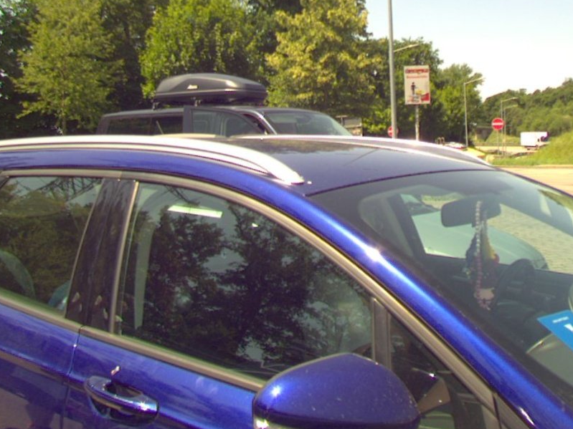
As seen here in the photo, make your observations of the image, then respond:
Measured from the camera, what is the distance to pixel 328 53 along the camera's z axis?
23.9 meters

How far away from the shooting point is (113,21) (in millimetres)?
44958

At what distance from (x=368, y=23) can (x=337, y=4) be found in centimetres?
144

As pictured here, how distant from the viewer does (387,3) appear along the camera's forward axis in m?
26.6

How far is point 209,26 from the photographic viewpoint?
35090 mm

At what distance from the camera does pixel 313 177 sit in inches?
102

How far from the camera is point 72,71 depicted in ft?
103

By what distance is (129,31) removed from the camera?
178 ft

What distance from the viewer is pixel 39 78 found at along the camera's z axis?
105 ft

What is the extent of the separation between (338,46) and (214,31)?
12538mm

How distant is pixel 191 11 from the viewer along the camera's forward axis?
33.9 meters

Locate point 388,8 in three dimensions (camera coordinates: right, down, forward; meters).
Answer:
(3.86, -7.60, 26.48)

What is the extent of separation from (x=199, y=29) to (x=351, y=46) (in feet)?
40.1

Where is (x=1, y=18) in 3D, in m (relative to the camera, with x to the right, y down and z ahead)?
(-15.84, -10.57, 38.84)

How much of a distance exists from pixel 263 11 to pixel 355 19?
49.8 metres

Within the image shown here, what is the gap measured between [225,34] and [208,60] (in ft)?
6.39

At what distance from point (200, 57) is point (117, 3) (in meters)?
11.7

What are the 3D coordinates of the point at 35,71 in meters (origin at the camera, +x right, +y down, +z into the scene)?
(-11.53, -6.40, 32.26)
